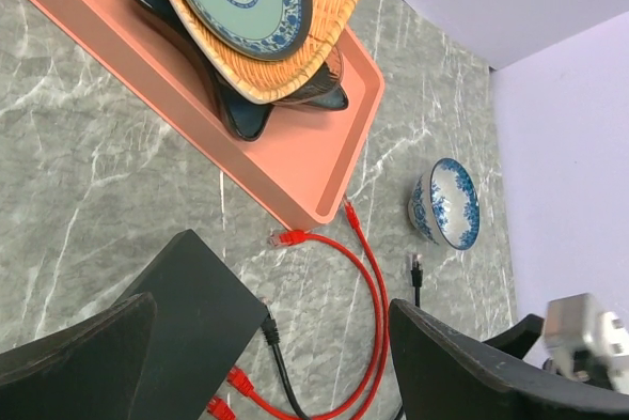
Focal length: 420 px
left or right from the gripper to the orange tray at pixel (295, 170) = right
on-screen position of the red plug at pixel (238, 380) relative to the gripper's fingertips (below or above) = below
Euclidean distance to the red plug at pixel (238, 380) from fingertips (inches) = 8.5
